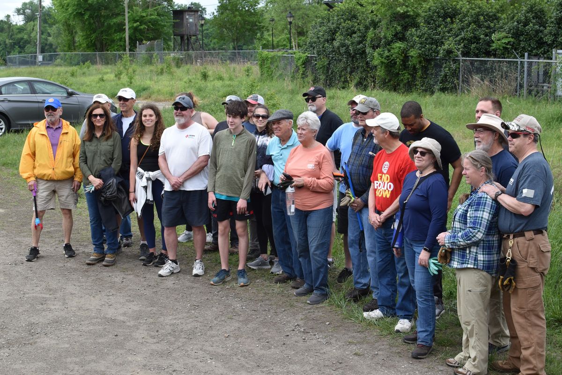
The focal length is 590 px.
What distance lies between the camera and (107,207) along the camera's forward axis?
24.1ft

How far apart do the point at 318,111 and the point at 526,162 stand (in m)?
3.07

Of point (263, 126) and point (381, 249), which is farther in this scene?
point (263, 126)

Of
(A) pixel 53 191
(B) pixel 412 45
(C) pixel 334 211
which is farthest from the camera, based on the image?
(B) pixel 412 45

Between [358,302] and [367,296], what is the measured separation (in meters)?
0.14

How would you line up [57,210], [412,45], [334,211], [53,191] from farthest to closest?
1. [412,45]
2. [57,210]
3. [53,191]
4. [334,211]

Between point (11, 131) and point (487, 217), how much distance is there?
14831 mm

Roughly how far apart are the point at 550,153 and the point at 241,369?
26.5 ft

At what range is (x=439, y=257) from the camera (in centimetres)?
449

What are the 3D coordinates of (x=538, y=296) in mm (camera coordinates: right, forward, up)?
(1860, 4258, -789)

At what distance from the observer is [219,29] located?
7338 centimetres

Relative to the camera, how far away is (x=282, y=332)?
17.6 ft

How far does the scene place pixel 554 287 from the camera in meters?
5.70

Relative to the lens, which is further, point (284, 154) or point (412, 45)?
point (412, 45)

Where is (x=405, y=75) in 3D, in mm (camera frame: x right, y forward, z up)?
(4850, 22938, 4358)

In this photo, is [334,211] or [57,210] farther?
[57,210]

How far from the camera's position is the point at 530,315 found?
4.27 meters

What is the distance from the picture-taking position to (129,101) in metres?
7.54

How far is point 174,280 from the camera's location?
22.5 ft

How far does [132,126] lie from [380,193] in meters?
3.66

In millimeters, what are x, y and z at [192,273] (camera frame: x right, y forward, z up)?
(-1050, 7023, -1028)

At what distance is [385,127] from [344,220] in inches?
63.7

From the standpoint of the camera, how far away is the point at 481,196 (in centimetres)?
431
